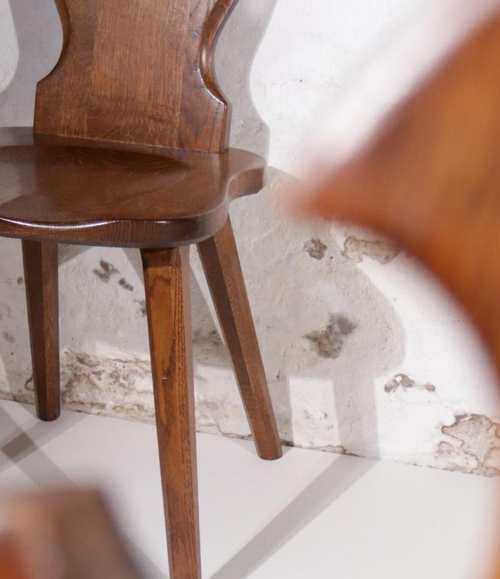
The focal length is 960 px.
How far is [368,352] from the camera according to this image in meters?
1.70

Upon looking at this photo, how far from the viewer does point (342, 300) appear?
66.3 inches

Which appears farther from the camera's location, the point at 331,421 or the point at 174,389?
the point at 331,421

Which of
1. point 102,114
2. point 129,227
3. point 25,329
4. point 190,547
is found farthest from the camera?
point 25,329

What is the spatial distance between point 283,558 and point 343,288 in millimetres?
474

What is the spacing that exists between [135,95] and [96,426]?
656 millimetres

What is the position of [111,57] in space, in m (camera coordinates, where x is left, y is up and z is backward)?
(0.22, 0.36, -1.50)

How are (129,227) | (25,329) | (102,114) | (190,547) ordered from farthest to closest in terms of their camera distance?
1. (25,329)
2. (102,114)
3. (190,547)
4. (129,227)

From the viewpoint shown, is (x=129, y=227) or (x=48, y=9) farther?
(x=48, y=9)

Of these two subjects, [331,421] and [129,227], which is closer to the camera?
[129,227]

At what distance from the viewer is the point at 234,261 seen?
1525 millimetres

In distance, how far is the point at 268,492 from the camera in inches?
63.7

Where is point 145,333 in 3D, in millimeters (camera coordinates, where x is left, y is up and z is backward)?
(193, -82, -1796)

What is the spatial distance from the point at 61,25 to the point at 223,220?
2.11 ft

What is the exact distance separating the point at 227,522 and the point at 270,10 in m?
0.82

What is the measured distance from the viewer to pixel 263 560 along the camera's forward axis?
1.44m

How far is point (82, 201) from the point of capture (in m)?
1.14

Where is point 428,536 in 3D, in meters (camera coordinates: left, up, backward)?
(-0.27, -0.38, -1.50)

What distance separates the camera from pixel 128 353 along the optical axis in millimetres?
1824

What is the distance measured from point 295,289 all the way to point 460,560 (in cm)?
53

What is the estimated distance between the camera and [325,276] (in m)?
1.68

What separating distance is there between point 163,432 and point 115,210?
296 millimetres

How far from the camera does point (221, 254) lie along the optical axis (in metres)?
1.49
